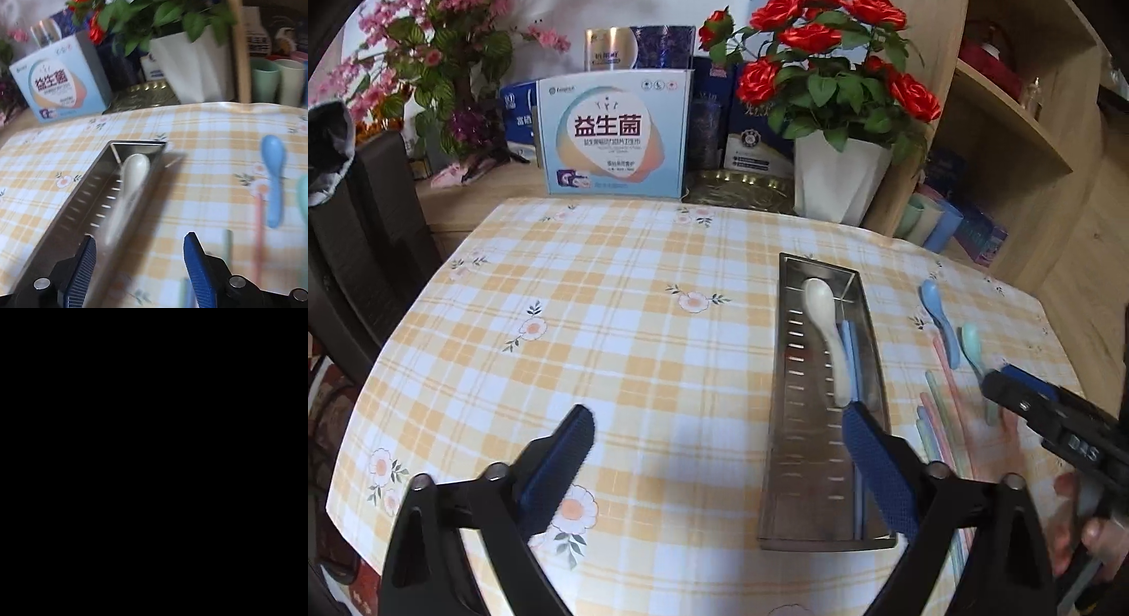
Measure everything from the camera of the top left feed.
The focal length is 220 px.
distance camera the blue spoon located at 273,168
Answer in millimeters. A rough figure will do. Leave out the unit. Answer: 263
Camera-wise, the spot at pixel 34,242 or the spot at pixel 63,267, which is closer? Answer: spot at pixel 63,267
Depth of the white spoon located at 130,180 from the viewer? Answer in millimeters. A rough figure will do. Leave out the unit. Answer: 298
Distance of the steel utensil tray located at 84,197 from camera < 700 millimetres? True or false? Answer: True.
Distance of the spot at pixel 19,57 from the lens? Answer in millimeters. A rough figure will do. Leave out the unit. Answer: 839
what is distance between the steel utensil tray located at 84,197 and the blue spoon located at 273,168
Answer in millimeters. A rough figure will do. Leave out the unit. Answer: 257
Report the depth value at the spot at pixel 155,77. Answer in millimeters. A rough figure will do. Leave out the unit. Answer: 691
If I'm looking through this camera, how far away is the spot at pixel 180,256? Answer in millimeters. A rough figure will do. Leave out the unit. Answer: 213
